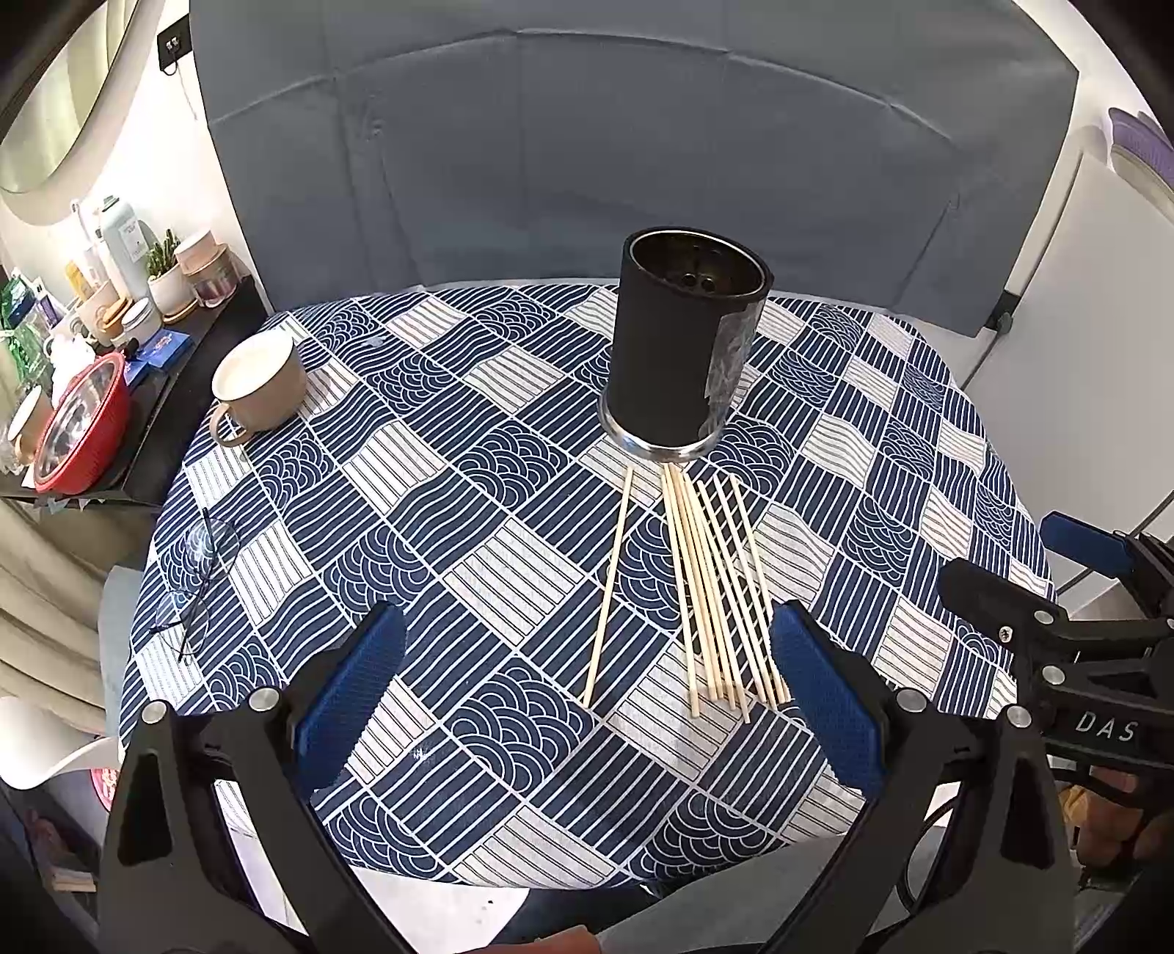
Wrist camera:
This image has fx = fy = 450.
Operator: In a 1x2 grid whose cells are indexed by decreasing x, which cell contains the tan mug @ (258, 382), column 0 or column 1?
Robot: column 1
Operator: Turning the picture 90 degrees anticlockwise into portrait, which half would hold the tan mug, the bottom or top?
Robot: bottom
